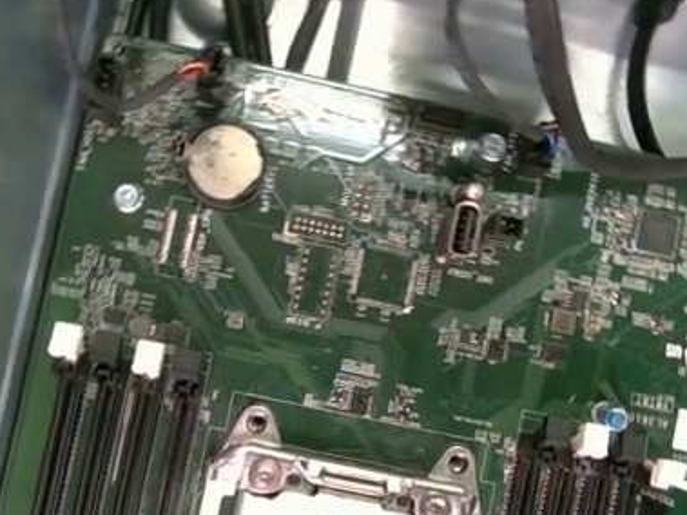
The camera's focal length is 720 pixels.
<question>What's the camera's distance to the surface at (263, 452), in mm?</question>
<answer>187 millimetres.</answer>
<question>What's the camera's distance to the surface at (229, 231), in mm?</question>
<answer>197 millimetres.</answer>
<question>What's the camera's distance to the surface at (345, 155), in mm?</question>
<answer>202 millimetres.</answer>
